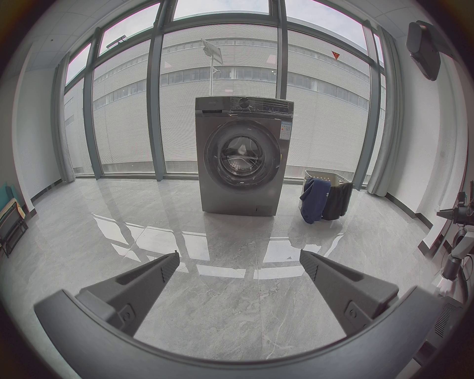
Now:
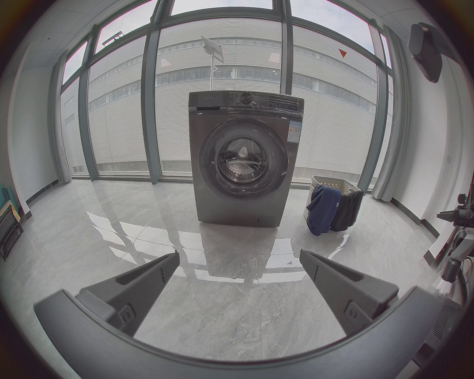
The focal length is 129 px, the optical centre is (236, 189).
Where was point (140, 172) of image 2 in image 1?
[143, 172]
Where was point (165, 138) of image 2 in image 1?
[168, 138]
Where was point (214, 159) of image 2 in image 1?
[217, 154]
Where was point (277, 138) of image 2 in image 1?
[271, 136]
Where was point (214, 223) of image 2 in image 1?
[216, 213]
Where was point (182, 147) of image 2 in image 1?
[184, 146]
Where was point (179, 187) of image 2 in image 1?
[182, 183]
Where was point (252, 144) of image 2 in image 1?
[250, 142]
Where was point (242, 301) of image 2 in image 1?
[243, 277]
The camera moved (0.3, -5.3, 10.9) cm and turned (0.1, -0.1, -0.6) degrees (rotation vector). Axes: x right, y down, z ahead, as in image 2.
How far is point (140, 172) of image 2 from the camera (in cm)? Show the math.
Same point in image 1: (143, 172)
Lens distortion: too large to triangulate
Estimated depth ≈ 155.5 cm
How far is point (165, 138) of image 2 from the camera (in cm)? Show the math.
Same point in image 1: (168, 138)
Lens distortion: too large to triangulate
Estimated depth ≈ 136.3 cm
